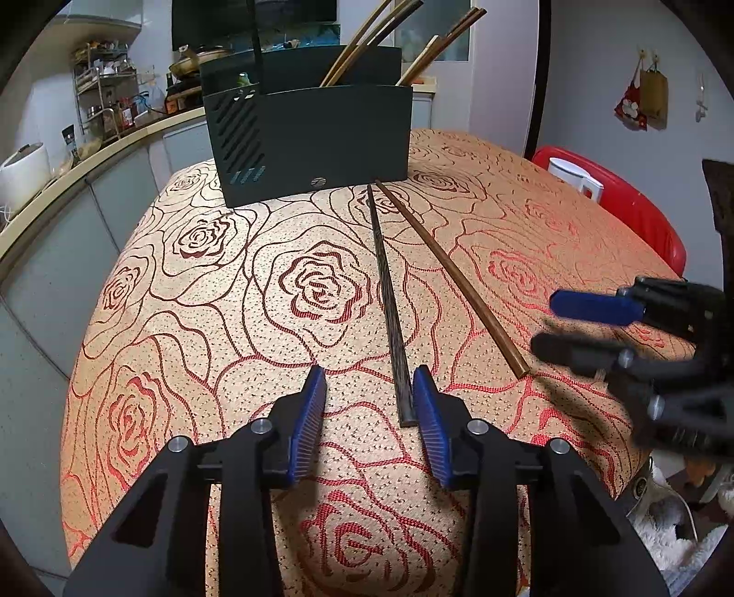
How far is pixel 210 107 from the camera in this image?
0.185 meters

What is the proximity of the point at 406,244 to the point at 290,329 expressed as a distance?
11.0 cm

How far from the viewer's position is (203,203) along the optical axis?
0.283m

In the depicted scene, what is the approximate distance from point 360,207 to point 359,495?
23.2 cm

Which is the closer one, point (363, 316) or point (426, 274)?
point (363, 316)

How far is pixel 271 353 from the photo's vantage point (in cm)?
14.1

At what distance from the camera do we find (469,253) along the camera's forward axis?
203mm

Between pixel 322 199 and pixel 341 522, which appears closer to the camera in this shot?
pixel 341 522

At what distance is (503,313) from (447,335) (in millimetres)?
42

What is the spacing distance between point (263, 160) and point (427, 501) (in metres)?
0.298

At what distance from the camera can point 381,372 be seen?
0.135 m

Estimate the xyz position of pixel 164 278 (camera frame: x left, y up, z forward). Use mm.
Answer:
(165, 21, 187)

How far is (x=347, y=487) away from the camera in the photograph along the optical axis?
0.096 metres

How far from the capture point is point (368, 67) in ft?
0.750

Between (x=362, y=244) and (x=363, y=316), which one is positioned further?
(x=362, y=244)

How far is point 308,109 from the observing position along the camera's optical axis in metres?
0.218

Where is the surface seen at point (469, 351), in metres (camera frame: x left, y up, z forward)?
(-0.055, -0.025, 0.142)

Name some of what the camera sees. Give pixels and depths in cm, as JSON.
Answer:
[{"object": "dark chopstick", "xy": [388, 298], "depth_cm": 16.8}, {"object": "holder", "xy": [317, 142], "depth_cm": 24.7}]
